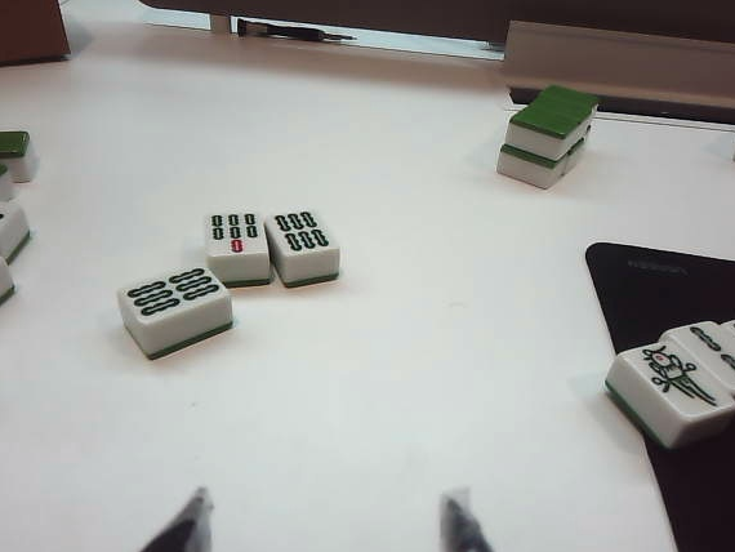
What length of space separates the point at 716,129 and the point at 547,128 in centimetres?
26.4

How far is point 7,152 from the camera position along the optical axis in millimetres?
376

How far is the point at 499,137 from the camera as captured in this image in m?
0.51

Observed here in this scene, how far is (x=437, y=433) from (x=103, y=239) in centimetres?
22.5

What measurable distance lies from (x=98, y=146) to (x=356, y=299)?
0.820 ft

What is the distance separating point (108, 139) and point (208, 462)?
0.31 m

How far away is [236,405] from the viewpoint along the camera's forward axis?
0.836 ft

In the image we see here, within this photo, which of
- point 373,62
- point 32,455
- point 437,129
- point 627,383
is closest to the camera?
point 32,455

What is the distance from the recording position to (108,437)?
9.34 inches

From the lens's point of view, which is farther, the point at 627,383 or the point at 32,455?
the point at 627,383

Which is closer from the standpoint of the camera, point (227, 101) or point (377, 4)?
point (227, 101)

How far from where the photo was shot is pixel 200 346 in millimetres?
282

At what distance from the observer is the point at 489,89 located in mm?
612

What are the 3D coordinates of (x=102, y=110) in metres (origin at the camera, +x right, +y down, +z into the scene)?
(-0.217, -0.136, 0.490)

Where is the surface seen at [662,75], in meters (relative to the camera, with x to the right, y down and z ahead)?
(0.326, -0.222, 0.649)

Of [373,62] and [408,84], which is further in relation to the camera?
[373,62]

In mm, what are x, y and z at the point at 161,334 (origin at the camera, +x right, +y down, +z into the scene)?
(-93, 27, 268)

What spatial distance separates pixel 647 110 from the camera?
0.61 m

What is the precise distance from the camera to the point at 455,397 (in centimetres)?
26.8

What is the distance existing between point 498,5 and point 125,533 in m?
0.62

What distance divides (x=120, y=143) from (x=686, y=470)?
0.42m

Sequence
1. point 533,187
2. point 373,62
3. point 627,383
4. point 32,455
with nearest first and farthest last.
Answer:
point 32,455 → point 627,383 → point 533,187 → point 373,62

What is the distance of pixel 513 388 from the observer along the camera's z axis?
0.28 m
